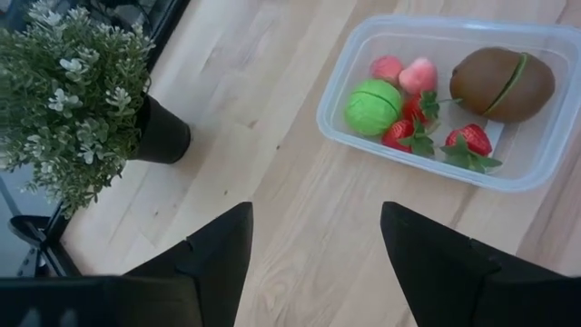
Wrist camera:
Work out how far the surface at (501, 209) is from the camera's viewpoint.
0.229 m
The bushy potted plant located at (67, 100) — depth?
0.240 m
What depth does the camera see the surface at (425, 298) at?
0.078 m
